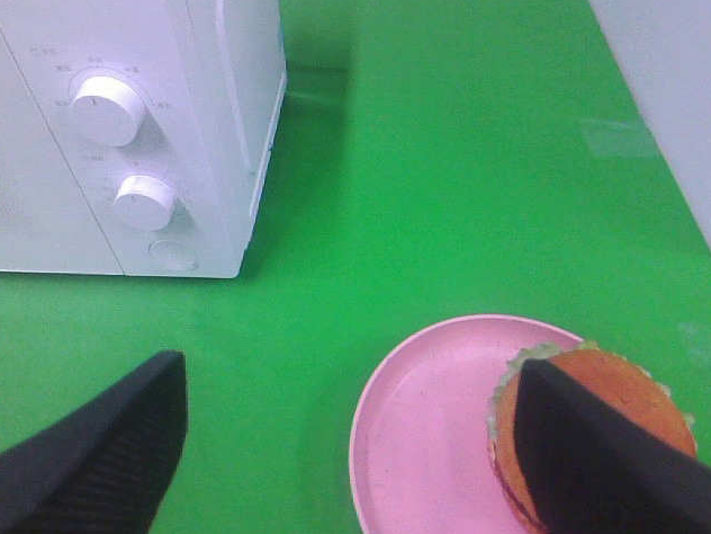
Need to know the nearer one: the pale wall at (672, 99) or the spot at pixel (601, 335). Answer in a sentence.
In the comparison between the pale wall at (672, 99) and the spot at pixel (601, 335), the closer to the camera is the spot at pixel (601, 335).
